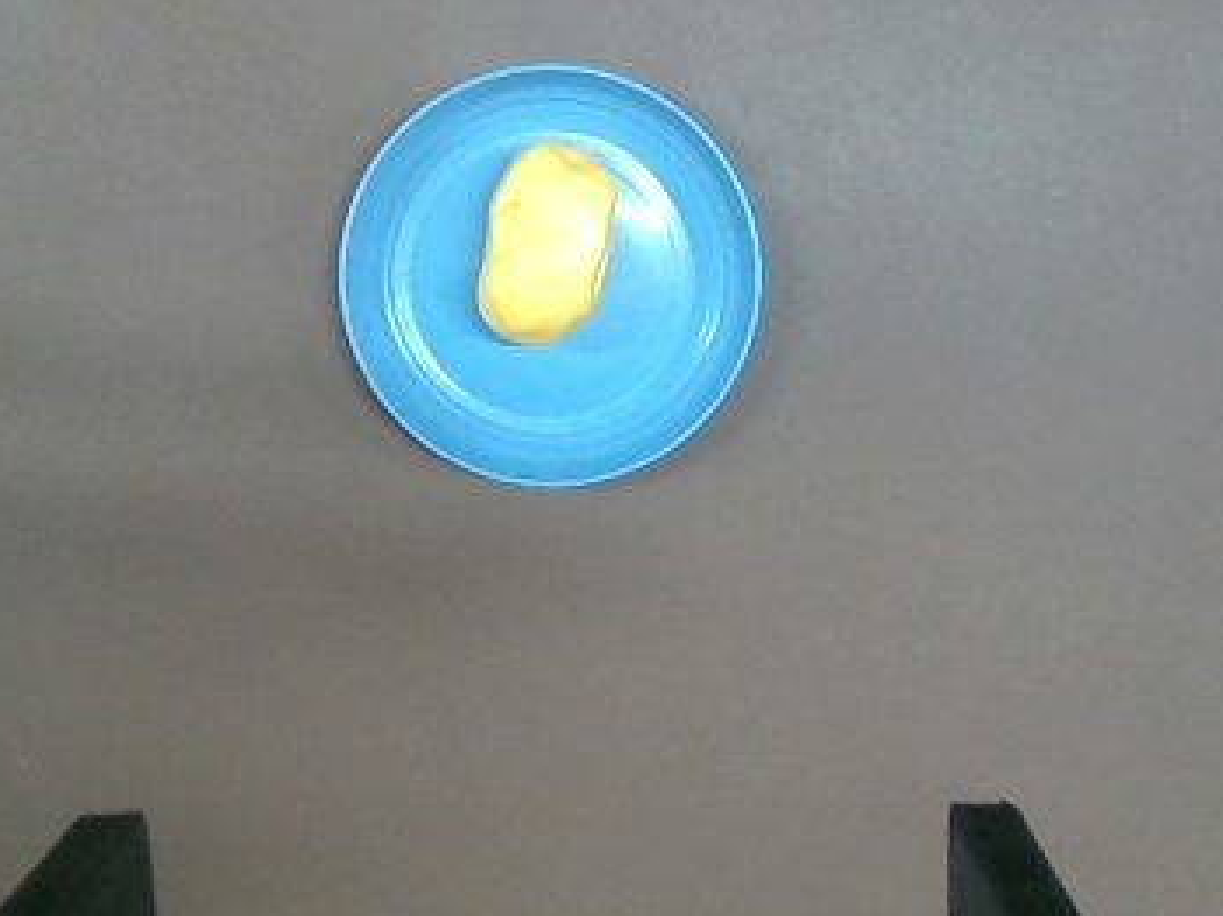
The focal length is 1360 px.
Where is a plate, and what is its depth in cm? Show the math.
Position in the image: (588, 403)
Endpoints: (340, 276), (760, 276)
Size in pixels = 760 - 340 = 420 px
Real size ≈ 19.9 cm
Distance from the camera = focal length · real size / size in pixels = 1360 · 19.9 / 420 = 64.4 cm
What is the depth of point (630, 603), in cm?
67.2
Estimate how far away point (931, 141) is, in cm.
65.8
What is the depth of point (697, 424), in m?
0.647
